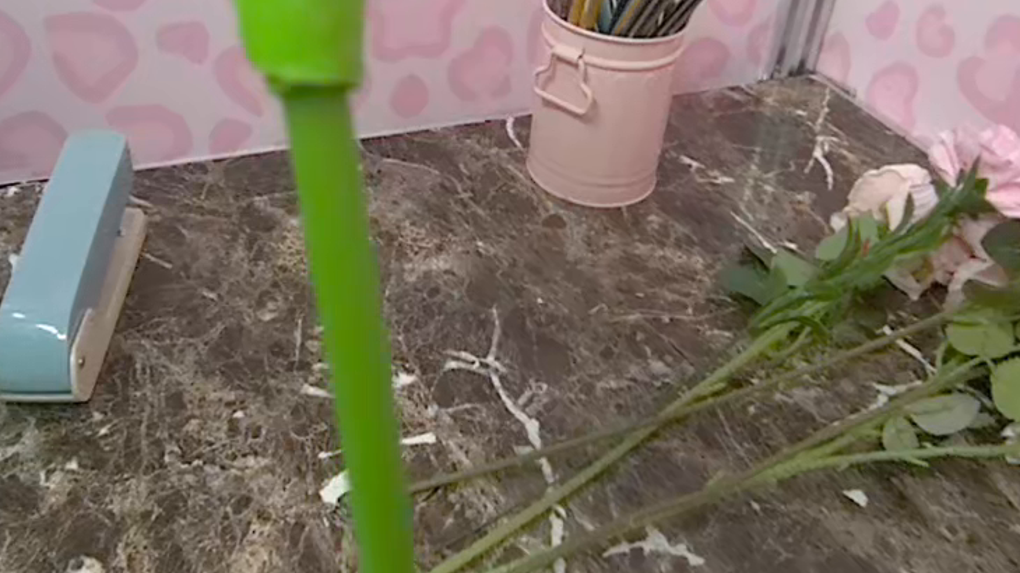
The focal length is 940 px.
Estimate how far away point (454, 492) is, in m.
0.423
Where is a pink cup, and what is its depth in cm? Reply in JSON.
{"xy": [607, 83], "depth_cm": 57.7}
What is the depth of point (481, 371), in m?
0.490
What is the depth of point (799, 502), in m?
0.436
